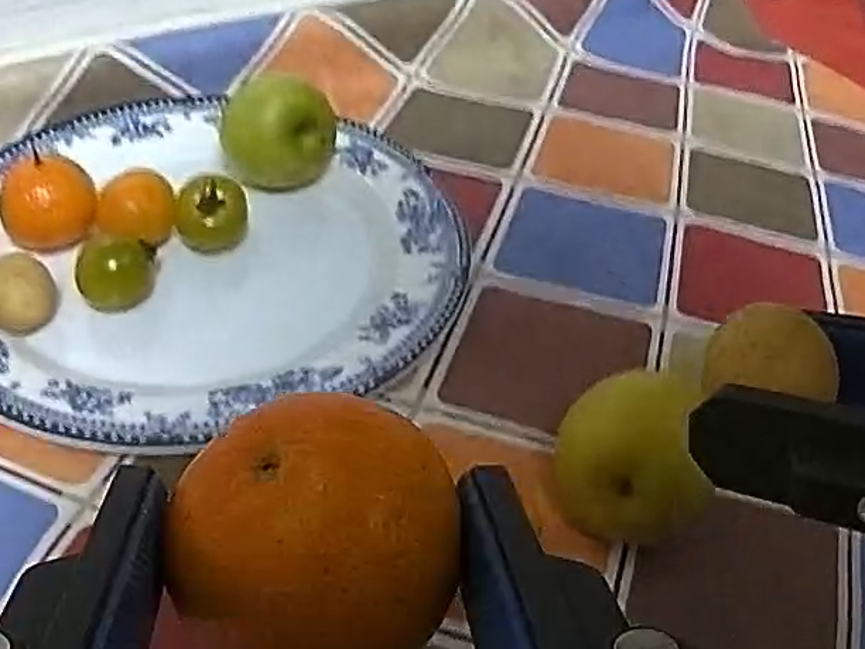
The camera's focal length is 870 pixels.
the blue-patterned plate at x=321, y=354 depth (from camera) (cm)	28.9
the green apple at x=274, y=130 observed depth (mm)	352
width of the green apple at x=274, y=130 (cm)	5.1
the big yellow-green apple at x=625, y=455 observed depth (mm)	215
